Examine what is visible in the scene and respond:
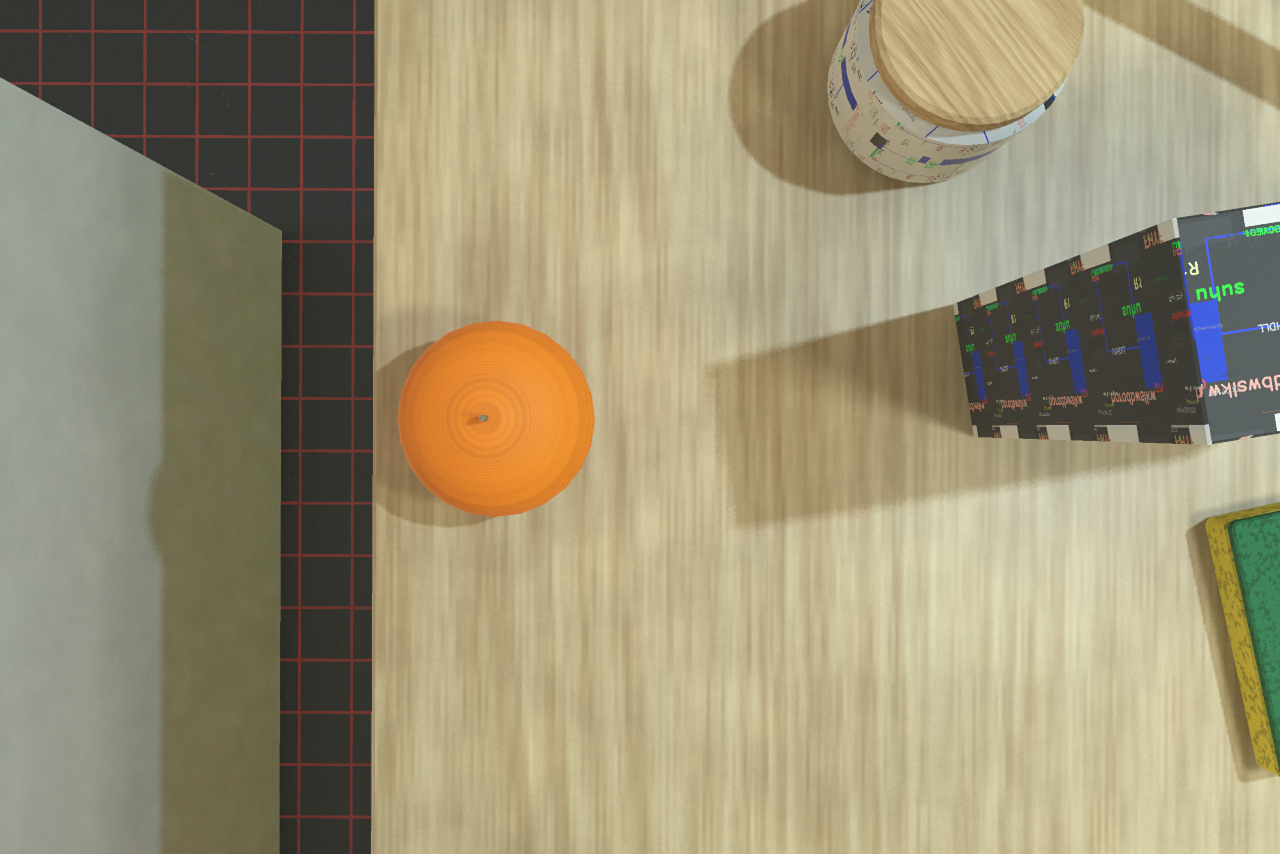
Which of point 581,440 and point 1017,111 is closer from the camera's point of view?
point 1017,111

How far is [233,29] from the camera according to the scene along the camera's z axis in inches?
49.80

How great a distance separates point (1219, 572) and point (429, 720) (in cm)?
35.9

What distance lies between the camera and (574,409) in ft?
1.559

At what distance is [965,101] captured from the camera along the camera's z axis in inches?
17.22

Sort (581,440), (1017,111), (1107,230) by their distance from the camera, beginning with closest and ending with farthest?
1. (1017,111)
2. (581,440)
3. (1107,230)

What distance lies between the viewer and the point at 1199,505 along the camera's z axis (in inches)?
21.06

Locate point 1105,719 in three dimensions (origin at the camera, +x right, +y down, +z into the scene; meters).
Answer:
(0.210, 0.132, 0.535)

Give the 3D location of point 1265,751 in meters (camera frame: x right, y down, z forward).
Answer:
(0.275, 0.143, 0.522)

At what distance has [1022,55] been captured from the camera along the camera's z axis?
43.7 centimetres

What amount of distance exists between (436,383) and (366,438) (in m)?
0.828

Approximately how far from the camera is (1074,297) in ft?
1.280

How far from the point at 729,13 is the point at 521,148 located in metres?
0.112

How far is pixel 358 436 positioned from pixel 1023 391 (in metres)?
0.925

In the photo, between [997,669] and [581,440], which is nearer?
[581,440]

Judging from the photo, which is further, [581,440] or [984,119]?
[581,440]

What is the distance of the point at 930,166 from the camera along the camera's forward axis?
1.629ft

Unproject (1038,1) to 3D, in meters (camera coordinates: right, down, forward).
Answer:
(0.147, -0.157, 0.437)

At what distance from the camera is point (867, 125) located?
487 millimetres

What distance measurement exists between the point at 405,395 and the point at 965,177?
0.267 meters

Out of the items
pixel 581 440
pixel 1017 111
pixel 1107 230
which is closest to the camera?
pixel 1017 111

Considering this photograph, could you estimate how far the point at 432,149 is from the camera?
1.755 ft

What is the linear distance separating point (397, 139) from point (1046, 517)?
33.8 centimetres
